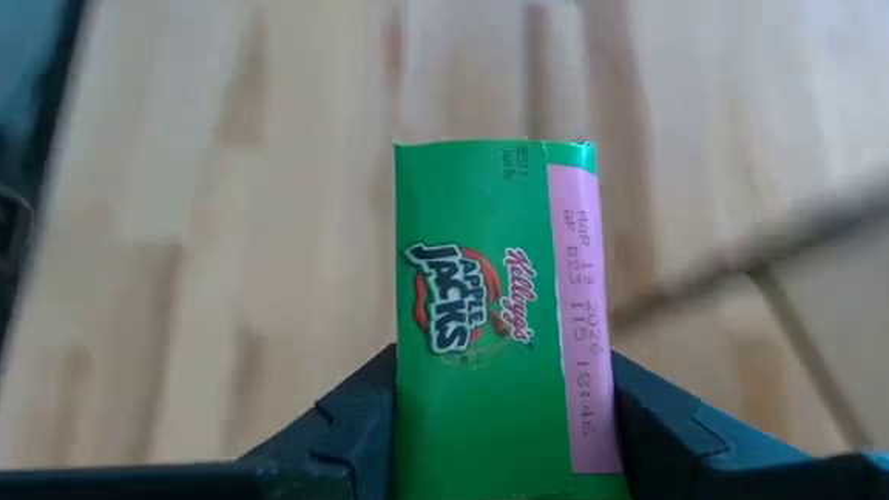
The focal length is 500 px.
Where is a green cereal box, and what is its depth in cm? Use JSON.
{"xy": [508, 457], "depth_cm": 7.5}
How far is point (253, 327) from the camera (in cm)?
30.8
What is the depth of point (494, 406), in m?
0.077
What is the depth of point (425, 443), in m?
0.076
